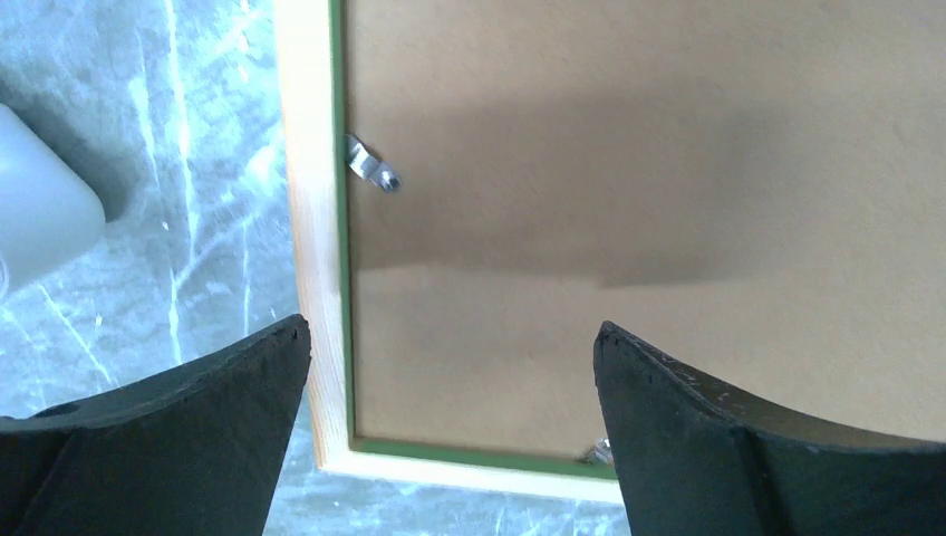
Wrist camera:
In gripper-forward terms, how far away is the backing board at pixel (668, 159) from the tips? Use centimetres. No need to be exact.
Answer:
4
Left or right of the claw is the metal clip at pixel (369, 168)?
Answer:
left
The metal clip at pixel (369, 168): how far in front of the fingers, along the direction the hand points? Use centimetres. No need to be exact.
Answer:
5
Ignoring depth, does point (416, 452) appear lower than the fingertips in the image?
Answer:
yes
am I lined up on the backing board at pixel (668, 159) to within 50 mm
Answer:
no
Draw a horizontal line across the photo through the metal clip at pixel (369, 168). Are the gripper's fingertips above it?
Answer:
no
